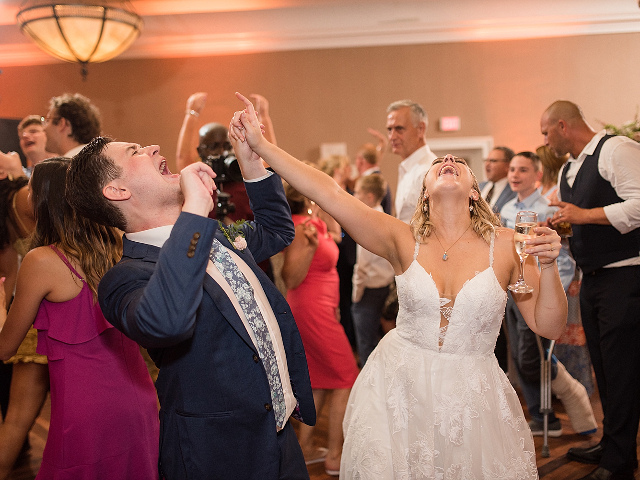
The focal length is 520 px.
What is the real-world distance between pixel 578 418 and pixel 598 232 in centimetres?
118

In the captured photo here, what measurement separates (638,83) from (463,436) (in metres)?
6.08

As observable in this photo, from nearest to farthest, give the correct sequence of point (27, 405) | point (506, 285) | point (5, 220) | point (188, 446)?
point (188, 446)
point (506, 285)
point (27, 405)
point (5, 220)

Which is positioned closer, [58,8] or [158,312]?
[158,312]

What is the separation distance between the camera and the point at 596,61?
241 inches

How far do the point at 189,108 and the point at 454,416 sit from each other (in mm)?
2415

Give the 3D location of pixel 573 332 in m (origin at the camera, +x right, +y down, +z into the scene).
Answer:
(1.63, 0.59, 3.34)

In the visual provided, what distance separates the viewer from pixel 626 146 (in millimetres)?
2328

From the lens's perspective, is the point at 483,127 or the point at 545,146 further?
the point at 483,127

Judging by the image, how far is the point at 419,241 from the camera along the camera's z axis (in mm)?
1745

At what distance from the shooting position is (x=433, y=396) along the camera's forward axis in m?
1.60

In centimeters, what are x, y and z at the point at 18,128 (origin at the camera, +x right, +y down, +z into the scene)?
(-176, -65, 311)

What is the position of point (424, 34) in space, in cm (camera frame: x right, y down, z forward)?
(127, -248, 629)

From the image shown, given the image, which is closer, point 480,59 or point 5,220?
point 5,220

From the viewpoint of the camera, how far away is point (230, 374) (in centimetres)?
122

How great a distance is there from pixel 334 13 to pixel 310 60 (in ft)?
2.06

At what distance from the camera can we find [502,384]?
1.64 metres

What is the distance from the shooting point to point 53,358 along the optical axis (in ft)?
5.39

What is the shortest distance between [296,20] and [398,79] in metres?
1.41

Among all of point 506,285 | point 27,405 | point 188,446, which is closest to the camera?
point 188,446

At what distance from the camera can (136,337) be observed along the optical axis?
1.08 meters

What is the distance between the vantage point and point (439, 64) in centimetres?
635

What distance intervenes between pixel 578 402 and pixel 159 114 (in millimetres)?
5696
